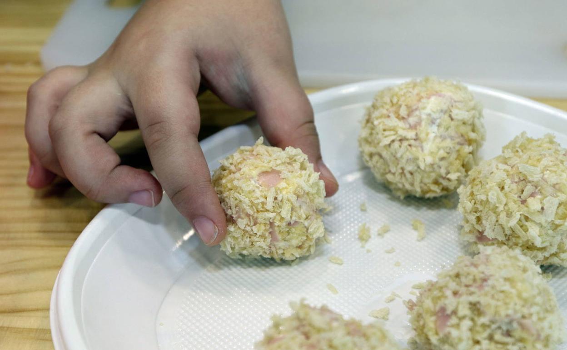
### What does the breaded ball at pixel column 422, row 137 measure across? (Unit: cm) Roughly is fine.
4

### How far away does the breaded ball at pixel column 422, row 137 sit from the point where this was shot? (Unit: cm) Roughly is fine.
28

